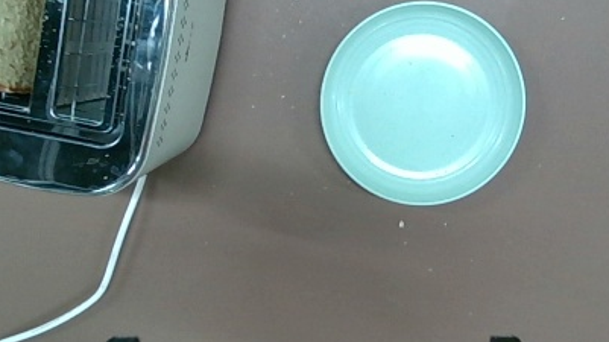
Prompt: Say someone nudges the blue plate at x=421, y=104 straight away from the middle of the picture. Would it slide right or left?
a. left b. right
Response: b.

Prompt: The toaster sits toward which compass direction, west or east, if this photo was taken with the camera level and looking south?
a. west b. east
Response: b.

